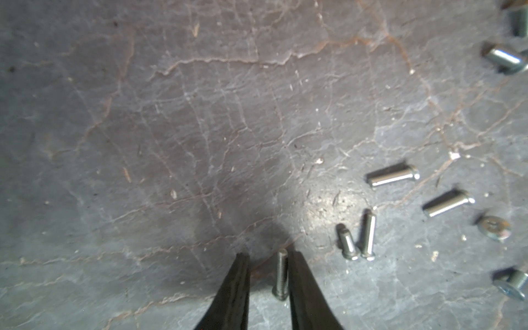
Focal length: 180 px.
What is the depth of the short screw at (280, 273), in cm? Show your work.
Actual span ≈ 2.8 cm
Edges: (280, 249), (280, 300)
Apparent span = 300 - 249 = 51 px
Distance = focal length * actual span / apparent span = 180 * 2.8 / 51 = 9.9 cm
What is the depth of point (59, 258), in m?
0.09
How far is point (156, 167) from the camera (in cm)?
8.3
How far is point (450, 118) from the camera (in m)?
0.09
